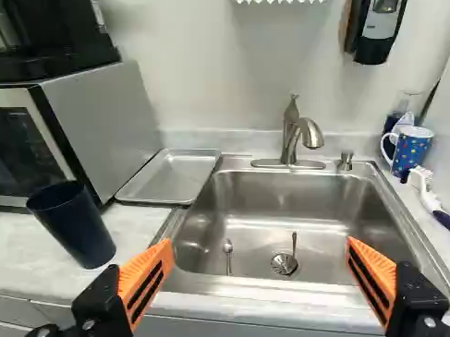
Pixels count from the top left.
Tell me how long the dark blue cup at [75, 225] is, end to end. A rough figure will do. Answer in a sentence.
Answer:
The span of the dark blue cup at [75, 225] along its longest direction is 18 centimetres.
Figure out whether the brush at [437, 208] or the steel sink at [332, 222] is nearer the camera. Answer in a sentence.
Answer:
Looking at the steel sink at [332, 222] and the brush at [437, 208], what sits nearer the lens is the brush.
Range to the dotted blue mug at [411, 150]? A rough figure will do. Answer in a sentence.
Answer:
The estimated depth of the dotted blue mug at [411, 150] from the camera is 66 centimetres.
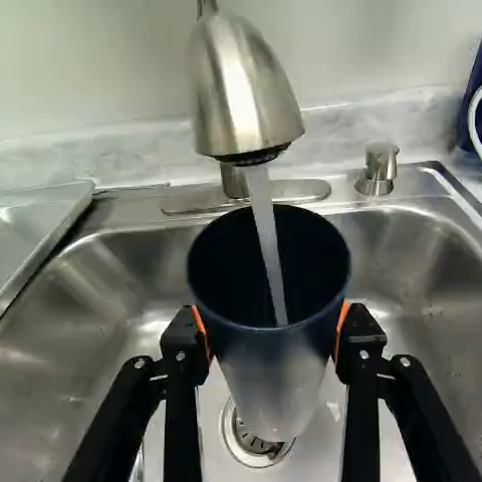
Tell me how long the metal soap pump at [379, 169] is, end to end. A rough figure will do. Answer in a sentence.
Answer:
The span of the metal soap pump at [379, 169] along its longest direction is 7 centimetres.
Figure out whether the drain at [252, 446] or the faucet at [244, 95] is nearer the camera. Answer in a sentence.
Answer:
Looking at the faucet at [244, 95] and the drain at [252, 446], what sits nearer the lens is the faucet.
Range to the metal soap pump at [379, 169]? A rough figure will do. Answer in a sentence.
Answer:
The estimated depth of the metal soap pump at [379, 169] from the camera is 33 centimetres.
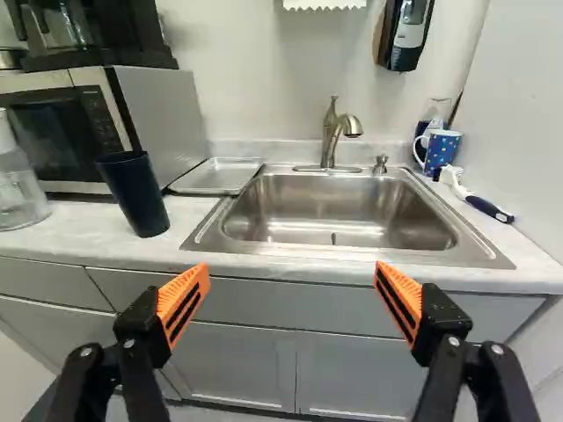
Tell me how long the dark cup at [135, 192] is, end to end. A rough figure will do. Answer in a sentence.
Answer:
The span of the dark cup at [135, 192] along its longest direction is 18 centimetres.
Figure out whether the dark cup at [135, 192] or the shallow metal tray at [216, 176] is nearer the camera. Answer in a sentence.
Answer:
Looking at the shallow metal tray at [216, 176] and the dark cup at [135, 192], what sits nearer the lens is the dark cup.
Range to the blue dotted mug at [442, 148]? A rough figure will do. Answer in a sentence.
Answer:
The estimated depth of the blue dotted mug at [442, 148] from the camera is 67 centimetres.
